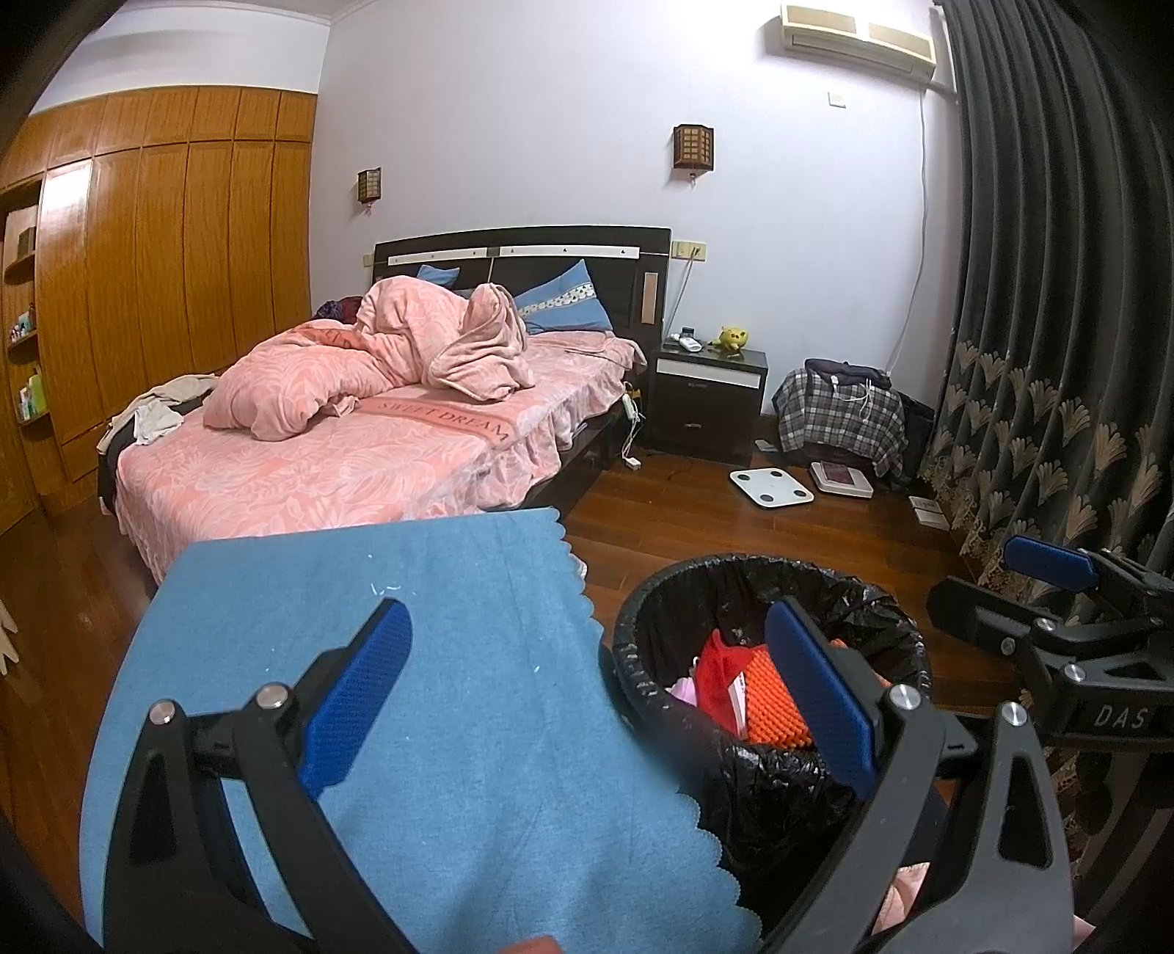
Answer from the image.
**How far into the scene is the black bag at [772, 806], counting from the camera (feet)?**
about 0.8 ft

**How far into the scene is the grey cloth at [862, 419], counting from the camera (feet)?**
about 5.9 ft

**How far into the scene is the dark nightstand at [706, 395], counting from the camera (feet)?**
about 6.3 ft

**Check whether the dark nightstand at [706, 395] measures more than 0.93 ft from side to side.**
yes

